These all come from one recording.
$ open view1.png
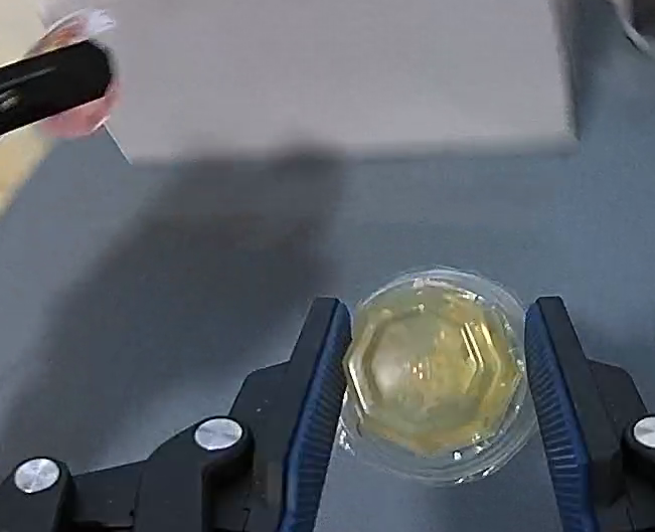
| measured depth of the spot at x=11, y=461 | 26.6 cm. |
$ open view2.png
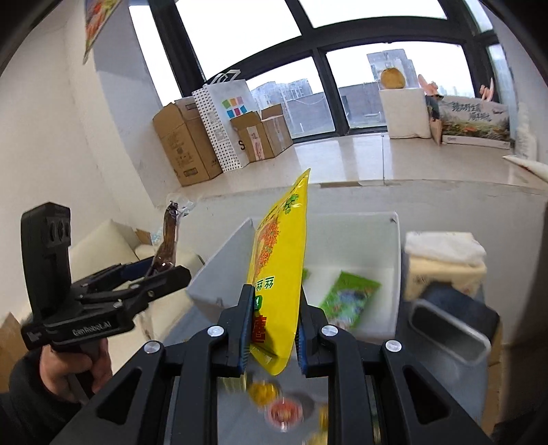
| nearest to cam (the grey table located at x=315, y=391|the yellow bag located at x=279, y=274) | The yellow bag. |
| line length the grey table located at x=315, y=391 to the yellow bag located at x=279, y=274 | 23.3 cm. |
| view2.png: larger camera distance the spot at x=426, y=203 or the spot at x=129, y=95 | The spot at x=129, y=95. |
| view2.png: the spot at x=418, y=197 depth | 34.0 cm. |
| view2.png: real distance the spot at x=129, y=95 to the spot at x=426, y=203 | 117.3 cm. |
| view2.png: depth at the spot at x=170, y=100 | 90.8 cm. |
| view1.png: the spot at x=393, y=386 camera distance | 11.6 cm. |
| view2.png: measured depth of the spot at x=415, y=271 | 24.0 cm. |
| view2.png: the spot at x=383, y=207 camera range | 39.4 cm. |
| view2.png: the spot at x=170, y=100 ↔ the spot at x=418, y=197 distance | 124.6 cm. |
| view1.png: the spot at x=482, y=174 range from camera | 27.6 cm. |
